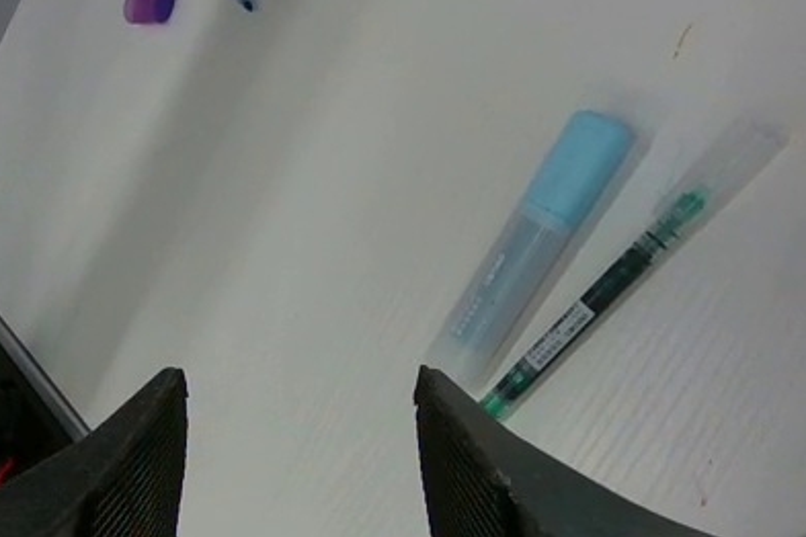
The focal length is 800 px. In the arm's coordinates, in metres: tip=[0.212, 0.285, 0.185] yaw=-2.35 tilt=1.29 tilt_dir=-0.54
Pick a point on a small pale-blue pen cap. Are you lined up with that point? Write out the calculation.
Small pale-blue pen cap: pixel (593, 142)
Going straight down, the gripper lands at: (611, 465)
Error right in the image: about 0.015 m (measured parallel to the ground, though from here the point appears left of the landing spot)
Error up in the image: about 0.113 m
Image right, in the arm's axes = (cos(yaw), sin(yaw)) = (cos(-2.35), sin(-2.35)) = (-0.703, -0.711)
Image up, in the arm's axes = (-sin(yaw), cos(yaw)) = (0.711, -0.703)
Move = error right * image right + error up * image up = 0.015 * (-0.703, -0.711) + 0.113 * (0.711, -0.703) = (0.070, -0.090) m
Target = tip + move = (0.212, 0.285) + (0.070, -0.090) = (0.282, 0.195) m
Distance to move = sqrt(0.070^2 + (-0.090)^2) = 0.114 m
Lined up (within 0.02 m)? 0.114 >= 0.02, so no
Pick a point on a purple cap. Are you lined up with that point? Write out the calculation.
Purple cap: pixel (146, 7)
Going straight down, the gripper lands at: (611, 465)
Error right in the image: about -0.244 m
Error up in the image: about 0.297 m
Image right, in the arm's axes = (cos(yaw), sin(yaw)) = (cos(-2.35), sin(-2.35)) = (-0.703, -0.711)
Image up, in the arm's axes = (-sin(yaw), cos(yaw)) = (0.711, -0.703)
Move = error right * image right + error up * image up = -0.244 * (-0.703, -0.711) + 0.297 * (0.711, -0.703) = (0.383, -0.035) m
Target = tip + move = (0.212, 0.285) + (0.383, -0.035) = (0.595, 0.250) m
Distance to move = sqrt(0.383^2 + (-0.035)^2) = 0.385 m
Lined up (within 0.02 m)? 0.385 >= 0.02, so no
